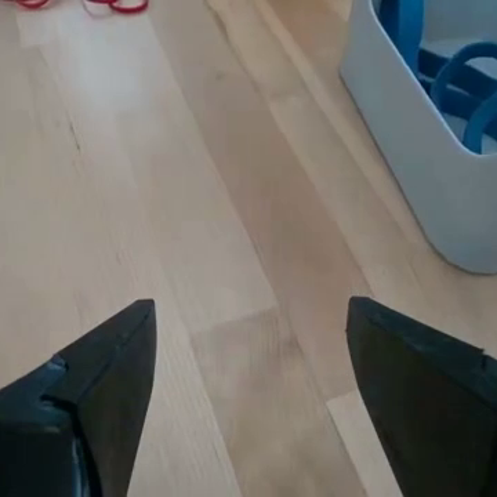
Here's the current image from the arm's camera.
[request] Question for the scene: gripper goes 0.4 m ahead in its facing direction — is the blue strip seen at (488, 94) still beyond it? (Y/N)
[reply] N
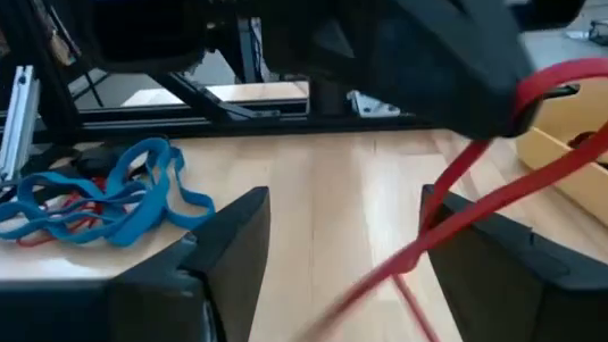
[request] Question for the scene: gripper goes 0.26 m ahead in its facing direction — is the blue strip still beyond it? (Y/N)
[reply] N
